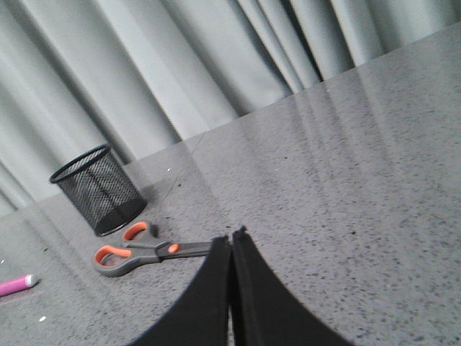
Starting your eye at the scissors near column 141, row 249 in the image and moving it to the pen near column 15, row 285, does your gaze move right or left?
left
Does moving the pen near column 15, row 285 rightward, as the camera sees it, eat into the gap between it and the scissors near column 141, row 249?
yes
